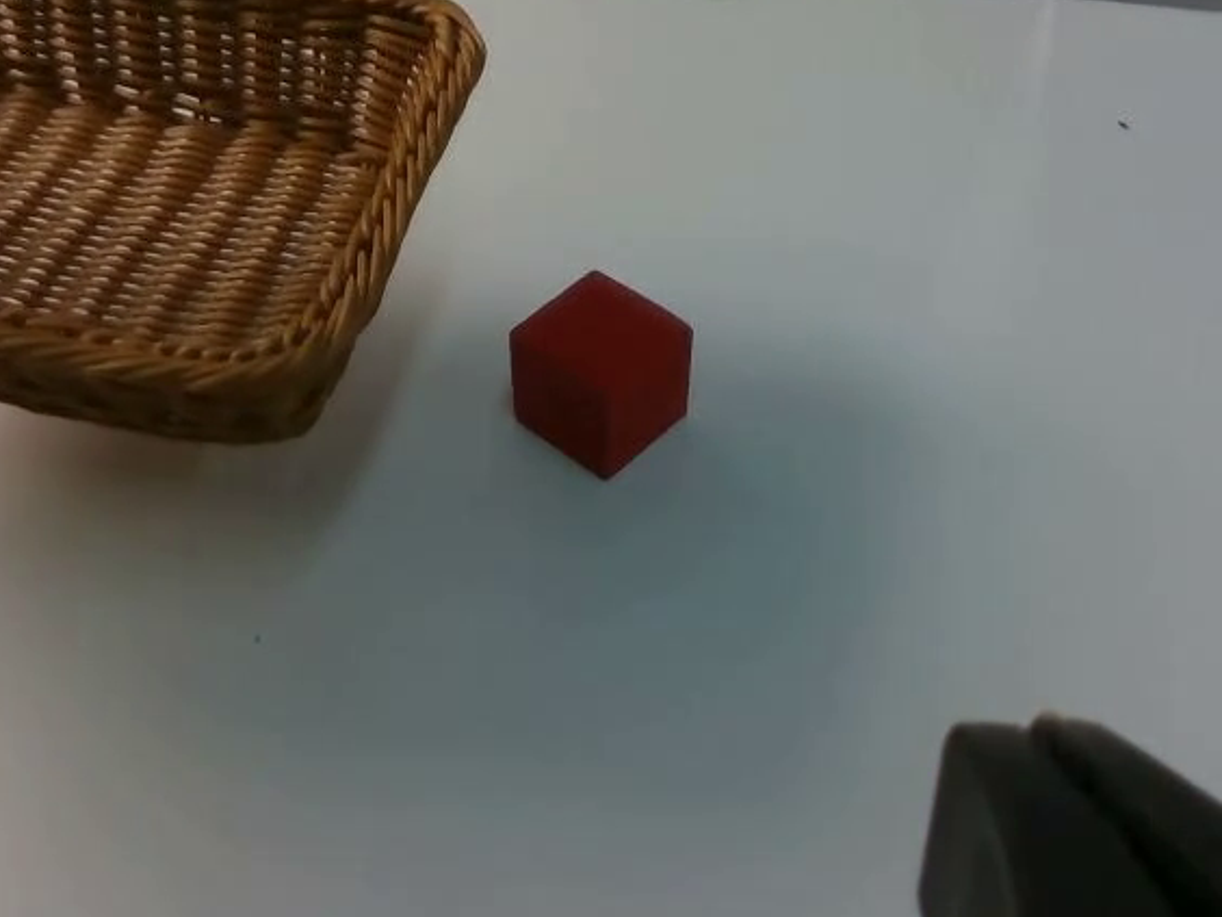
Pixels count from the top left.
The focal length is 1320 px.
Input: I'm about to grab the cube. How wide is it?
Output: 7.3 cm
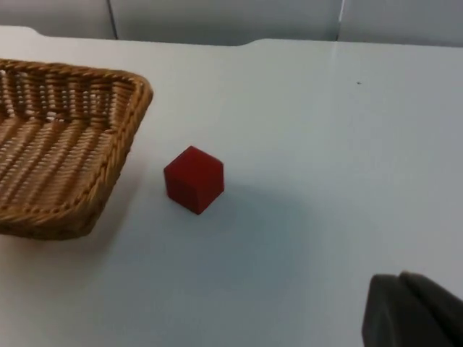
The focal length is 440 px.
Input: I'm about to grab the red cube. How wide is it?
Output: 6.7 cm
